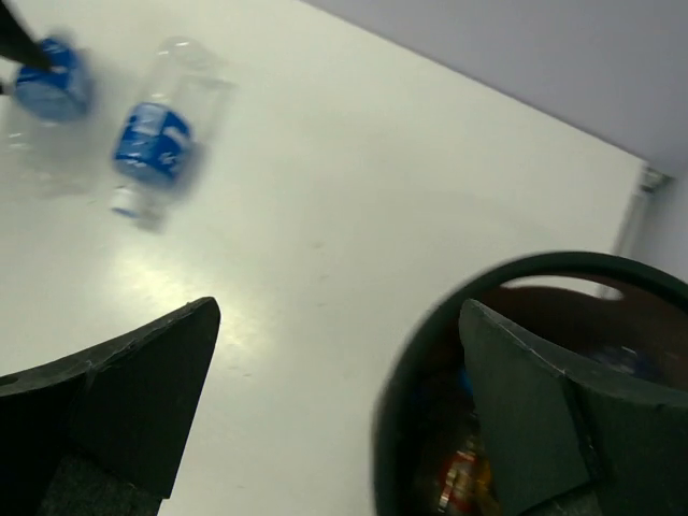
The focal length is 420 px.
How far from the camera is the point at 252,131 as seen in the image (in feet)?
1.648

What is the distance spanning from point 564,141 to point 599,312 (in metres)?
0.355

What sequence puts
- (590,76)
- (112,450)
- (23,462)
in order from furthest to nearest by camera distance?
(590,76)
(112,450)
(23,462)

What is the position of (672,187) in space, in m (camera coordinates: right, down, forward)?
(0.383, -0.081, 0.500)

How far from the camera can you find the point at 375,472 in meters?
0.170

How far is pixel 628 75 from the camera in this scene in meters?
0.439

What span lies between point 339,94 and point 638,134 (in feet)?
1.178

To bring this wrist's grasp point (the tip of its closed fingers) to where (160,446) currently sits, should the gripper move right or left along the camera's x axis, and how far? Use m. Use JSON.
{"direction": "left", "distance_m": 0.044}

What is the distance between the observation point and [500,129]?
20.48 inches

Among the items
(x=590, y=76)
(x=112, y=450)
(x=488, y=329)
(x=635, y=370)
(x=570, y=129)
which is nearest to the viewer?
(x=112, y=450)

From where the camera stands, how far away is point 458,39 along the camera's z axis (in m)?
0.507

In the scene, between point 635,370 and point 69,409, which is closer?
point 69,409

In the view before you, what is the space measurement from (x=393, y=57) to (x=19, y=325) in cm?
52.5

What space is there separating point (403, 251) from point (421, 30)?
0.934ft

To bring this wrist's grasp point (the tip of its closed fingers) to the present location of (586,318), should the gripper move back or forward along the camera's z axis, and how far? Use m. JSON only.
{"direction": "forward", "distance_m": 0.094}

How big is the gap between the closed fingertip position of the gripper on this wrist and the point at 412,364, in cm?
5.5

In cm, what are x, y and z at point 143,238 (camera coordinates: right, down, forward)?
(-22.6, -1.8, 45.2)

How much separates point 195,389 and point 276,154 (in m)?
0.398

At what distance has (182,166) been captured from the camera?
48.2 centimetres

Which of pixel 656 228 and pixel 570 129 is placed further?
pixel 570 129

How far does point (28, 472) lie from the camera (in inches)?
2.60

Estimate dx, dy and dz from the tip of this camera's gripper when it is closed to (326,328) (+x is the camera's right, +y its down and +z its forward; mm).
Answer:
(-22, 55, 279)

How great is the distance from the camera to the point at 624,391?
0.069m

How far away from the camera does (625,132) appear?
0.497 meters

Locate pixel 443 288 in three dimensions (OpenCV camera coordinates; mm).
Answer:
(95, 36, 448)

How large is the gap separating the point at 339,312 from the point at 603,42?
38.5cm

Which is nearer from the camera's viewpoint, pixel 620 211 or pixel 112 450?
pixel 112 450
